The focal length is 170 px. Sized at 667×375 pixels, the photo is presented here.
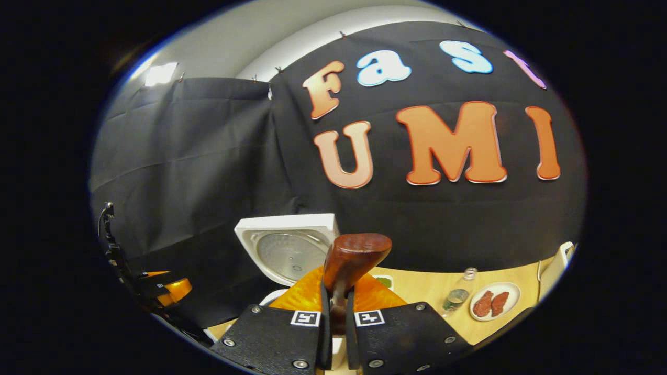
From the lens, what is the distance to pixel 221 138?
746 millimetres

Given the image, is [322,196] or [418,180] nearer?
[418,180]

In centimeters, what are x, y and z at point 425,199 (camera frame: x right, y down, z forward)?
(33.7, 4.8, 55.2)

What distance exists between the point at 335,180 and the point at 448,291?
2.366 ft

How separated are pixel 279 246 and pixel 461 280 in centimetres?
62.5

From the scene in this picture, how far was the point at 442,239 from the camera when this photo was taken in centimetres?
53.1

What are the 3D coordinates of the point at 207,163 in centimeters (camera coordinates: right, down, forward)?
(-65.1, -14.7, 68.0)

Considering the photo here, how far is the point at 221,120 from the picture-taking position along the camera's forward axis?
746mm

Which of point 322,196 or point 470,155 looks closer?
point 470,155

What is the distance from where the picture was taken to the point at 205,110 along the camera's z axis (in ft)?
2.182

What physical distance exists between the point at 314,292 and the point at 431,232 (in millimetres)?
625

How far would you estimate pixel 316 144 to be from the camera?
82.4 centimetres

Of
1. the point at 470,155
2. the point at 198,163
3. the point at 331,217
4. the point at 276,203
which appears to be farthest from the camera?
the point at 276,203

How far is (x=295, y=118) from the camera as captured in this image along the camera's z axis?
35.84 inches

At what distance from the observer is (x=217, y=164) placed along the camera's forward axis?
72.1 centimetres

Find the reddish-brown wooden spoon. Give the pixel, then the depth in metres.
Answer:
[348, 261], 0.075 metres

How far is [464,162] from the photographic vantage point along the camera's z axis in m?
0.430

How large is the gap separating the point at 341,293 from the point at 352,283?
0.050ft
